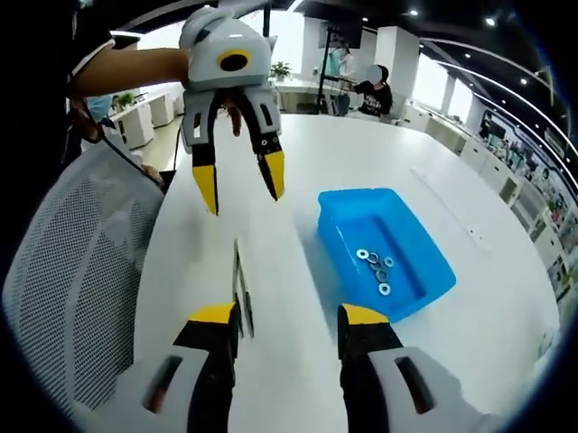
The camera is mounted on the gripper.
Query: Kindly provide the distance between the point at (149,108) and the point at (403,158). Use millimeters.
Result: 3669 millimeters
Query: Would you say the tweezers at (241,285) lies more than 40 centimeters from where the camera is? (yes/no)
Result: no
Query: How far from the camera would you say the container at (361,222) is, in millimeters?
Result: 272 millimeters
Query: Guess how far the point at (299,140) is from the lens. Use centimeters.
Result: 48.5 centimeters
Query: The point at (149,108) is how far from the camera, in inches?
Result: 85.3 inches
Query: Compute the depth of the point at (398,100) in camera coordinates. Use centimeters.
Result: 173.5 centimeters
